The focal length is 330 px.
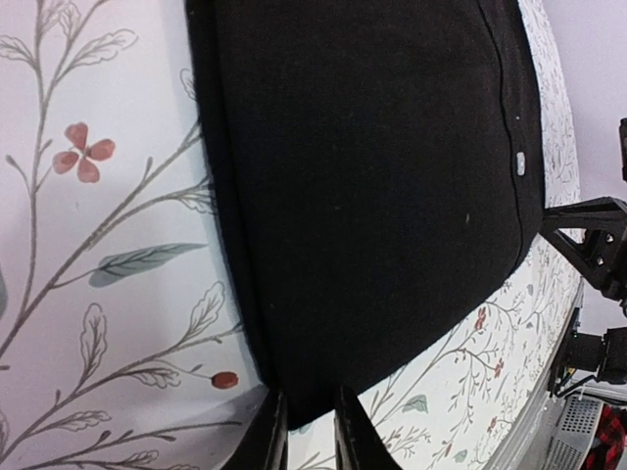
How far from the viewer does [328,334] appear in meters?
0.10

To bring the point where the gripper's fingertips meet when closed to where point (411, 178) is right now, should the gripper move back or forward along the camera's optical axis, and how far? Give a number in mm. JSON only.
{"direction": "forward", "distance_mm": 30}

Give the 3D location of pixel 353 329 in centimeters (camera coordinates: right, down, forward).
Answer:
(1.4, 3.3, 10.9)

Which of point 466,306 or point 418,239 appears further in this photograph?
point 466,306

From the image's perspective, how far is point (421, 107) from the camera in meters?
0.13

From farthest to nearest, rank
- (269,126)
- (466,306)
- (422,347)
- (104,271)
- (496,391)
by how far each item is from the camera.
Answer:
(496,391) → (466,306) → (422,347) → (269,126) → (104,271)

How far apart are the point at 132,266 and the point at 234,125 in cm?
4.4

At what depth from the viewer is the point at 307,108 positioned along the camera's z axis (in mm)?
94

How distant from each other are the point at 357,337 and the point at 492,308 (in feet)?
0.44

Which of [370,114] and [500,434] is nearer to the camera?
[370,114]

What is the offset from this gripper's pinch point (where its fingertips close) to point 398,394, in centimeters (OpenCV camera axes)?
(3.9, 2.1, 3.9)

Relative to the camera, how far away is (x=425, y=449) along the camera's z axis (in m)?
0.15

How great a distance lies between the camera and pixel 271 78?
8.7cm

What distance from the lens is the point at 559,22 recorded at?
1.380 feet

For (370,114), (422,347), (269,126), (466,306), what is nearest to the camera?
(269,126)

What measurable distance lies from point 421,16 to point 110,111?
137 mm

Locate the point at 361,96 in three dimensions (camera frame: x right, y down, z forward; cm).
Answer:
(1.7, -4.5, 10.6)

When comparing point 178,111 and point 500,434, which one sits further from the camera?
point 500,434

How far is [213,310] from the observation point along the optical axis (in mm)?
83

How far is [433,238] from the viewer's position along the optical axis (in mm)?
134

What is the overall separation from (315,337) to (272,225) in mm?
38

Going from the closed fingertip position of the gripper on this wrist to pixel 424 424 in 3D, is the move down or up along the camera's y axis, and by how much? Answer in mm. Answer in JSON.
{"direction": "down", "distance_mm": 51}

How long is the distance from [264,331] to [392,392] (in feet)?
0.24

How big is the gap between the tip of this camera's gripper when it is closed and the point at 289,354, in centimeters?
1.6

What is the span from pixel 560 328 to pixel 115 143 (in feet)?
1.82

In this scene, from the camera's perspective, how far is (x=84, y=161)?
0.205 ft

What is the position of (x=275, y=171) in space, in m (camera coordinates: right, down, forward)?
(-0.009, -0.016, 0.090)
